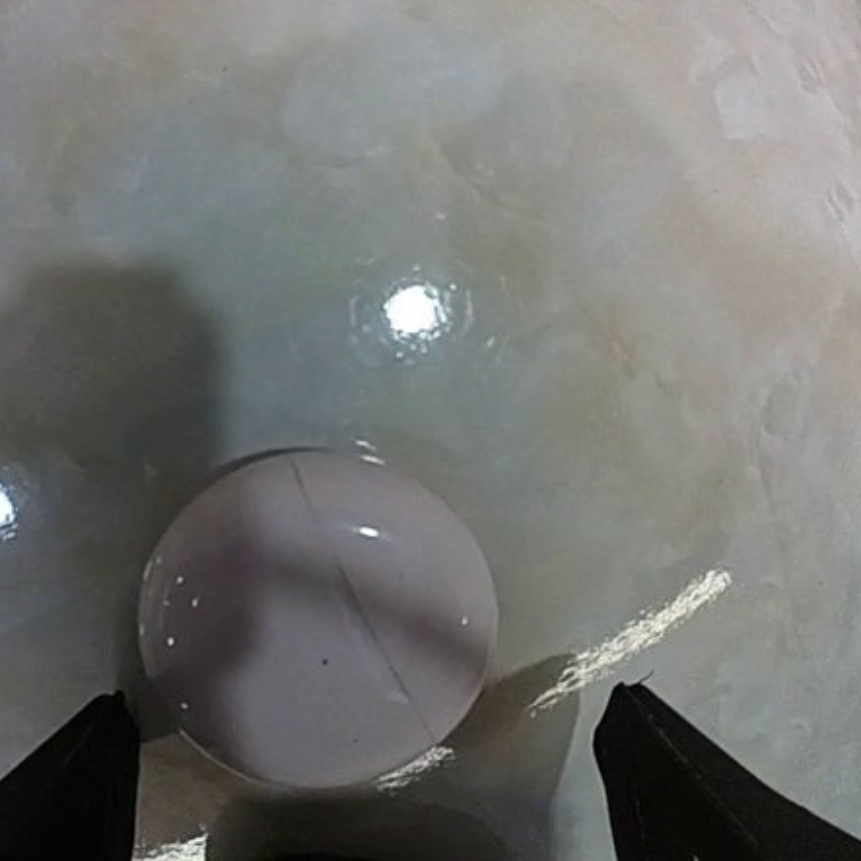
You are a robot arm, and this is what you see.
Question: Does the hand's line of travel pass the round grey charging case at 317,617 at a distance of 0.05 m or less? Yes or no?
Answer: Yes.

